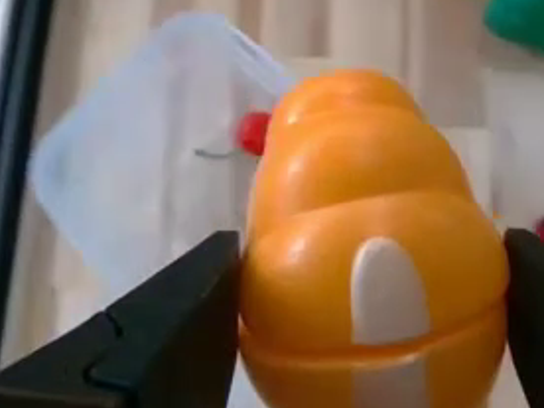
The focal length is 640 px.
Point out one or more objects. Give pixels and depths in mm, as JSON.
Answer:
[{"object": "tupperware", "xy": [152, 158], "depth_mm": 389}]

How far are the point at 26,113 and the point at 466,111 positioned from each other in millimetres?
269

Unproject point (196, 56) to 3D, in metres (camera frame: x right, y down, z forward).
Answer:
(-0.046, -0.092, 0.395)

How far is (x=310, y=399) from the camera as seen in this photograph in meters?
0.091

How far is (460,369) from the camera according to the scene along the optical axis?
89 millimetres

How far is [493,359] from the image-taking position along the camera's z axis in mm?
93

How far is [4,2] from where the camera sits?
1.385 feet

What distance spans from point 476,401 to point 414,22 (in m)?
0.312

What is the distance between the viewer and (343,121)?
3.79 inches

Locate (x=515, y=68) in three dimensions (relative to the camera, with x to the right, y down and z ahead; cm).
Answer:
(13.9, -7.7, 35.0)

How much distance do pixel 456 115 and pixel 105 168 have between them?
0.210m

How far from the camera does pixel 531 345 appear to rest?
89 millimetres

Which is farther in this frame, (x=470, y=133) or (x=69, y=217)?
(x=470, y=133)

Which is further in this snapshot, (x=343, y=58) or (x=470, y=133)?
(x=343, y=58)

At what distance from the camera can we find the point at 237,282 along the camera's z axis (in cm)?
9.8

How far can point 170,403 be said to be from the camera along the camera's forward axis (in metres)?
0.070

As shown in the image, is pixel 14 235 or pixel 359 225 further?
pixel 14 235

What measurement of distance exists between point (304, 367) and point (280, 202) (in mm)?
24
